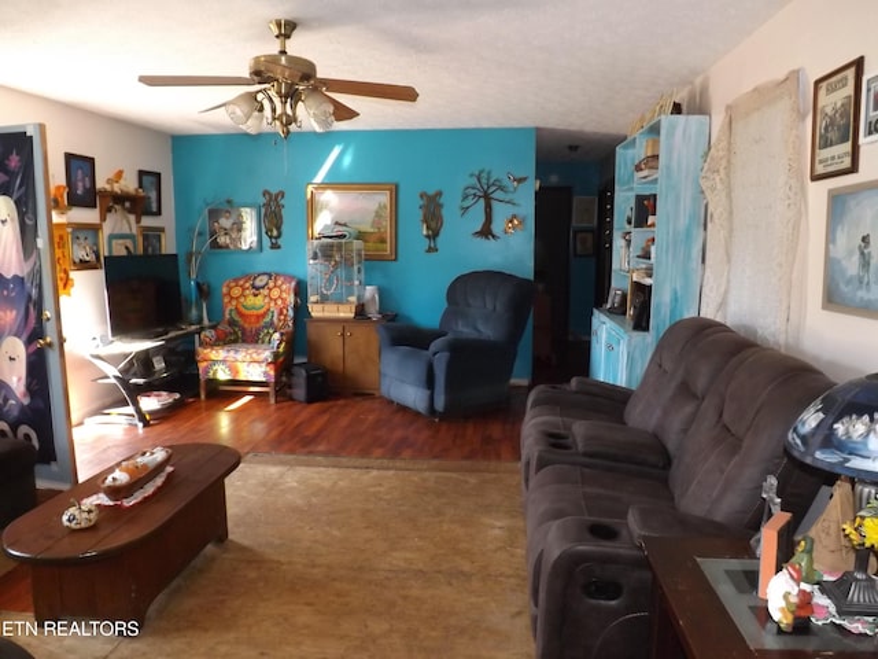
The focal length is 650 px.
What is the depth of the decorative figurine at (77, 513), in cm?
217.6
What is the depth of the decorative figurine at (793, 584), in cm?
126.4
